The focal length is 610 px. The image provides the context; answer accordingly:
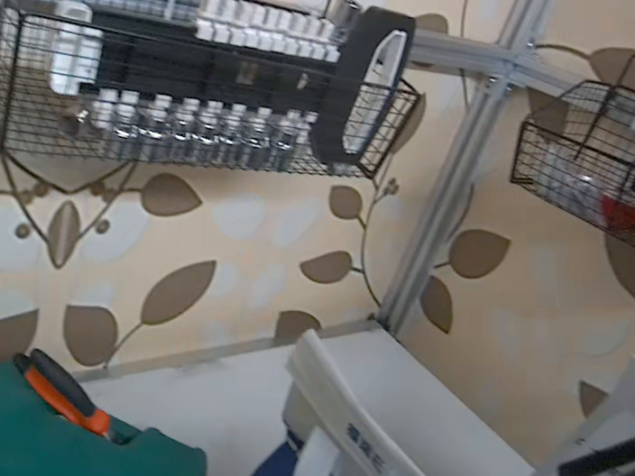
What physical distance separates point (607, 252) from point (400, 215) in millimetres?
260

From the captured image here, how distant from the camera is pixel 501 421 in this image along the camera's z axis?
38.05 inches

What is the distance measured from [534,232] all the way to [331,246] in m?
0.28

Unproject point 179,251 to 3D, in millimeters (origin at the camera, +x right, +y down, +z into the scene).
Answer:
(-170, 15, 709)

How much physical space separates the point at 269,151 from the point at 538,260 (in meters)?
0.54

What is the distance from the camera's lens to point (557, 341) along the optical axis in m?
0.91

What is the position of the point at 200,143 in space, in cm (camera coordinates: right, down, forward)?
(-9.2, -6.7, 45.3)

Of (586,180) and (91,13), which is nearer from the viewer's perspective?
(91,13)

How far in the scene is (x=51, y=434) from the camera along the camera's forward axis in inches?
20.17

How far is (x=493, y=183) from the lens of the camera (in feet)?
3.17

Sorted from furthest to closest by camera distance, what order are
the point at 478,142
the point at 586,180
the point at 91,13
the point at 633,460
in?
the point at 478,142 → the point at 586,180 → the point at 633,460 → the point at 91,13

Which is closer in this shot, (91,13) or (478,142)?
(91,13)

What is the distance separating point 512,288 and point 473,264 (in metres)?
0.07

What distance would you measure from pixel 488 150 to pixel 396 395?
36.0 centimetres

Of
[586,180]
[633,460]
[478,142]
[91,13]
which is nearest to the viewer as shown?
[91,13]

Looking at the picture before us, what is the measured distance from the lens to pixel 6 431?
19.46 inches

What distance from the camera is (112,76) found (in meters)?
0.38

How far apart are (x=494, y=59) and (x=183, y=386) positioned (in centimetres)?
57.3

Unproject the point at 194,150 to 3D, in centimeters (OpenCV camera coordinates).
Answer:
(-9.7, -6.3, 45.2)

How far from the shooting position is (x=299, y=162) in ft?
1.76

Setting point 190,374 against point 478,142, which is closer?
point 190,374

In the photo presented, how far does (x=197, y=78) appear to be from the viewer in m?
0.43

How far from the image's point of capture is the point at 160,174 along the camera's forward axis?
0.64 metres
